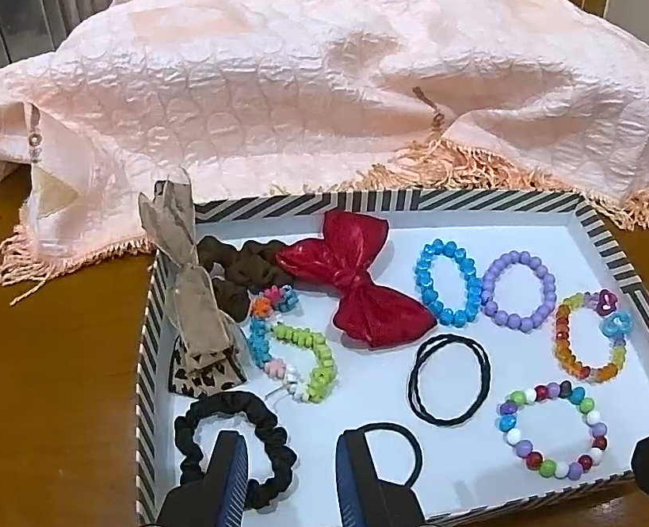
Say which is more distant from the camera: the shallow striped tray seen at (465,462) or the peach fringed cloth seen at (333,82). The peach fringed cloth, I'd say.
Estimate depth: the round wooden bench seen at (31,423). A rough figure will do. 25 centimetres.
How far from the camera would you say the tan ribbon seen at (185,280) is? A rough figure will do. The tan ribbon seen at (185,280) sits about 27 centimetres away.
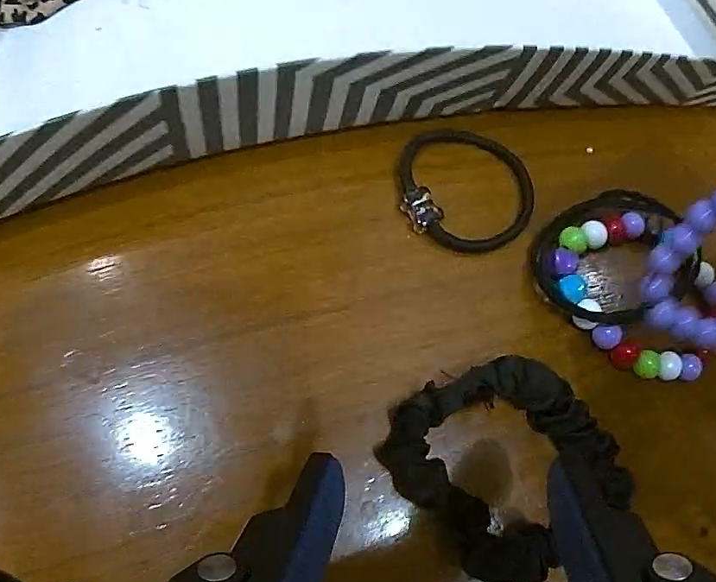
Estimate depth: point (38,505). A rough figure will do. 12 centimetres.
How far from the camera would you say the striped tray seen at (319,104) is? A rough figure will do. The striped tray seen at (319,104) sits about 14 centimetres away.
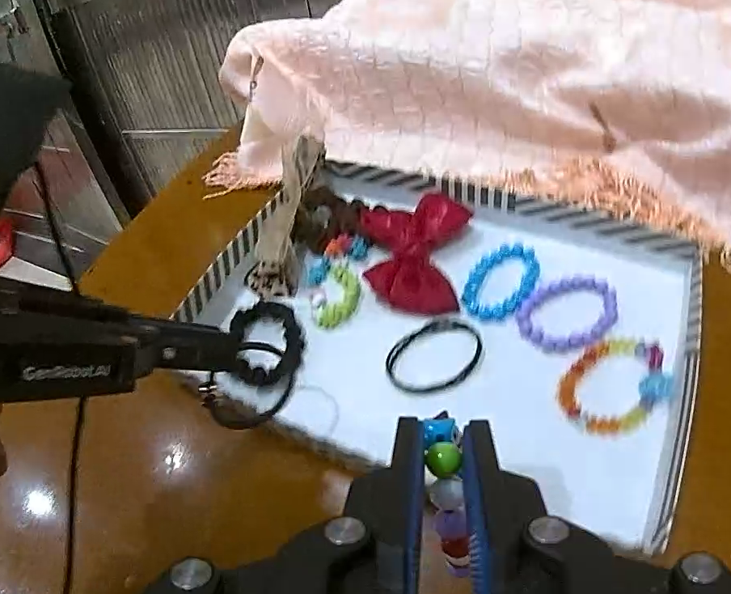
Estimate depth: point (595,324). A rough figure will do. 31 centimetres.
How far from the camera would you say point (696,110) is? A rough figure will do. Point (696,110) sits about 31 centimetres away.
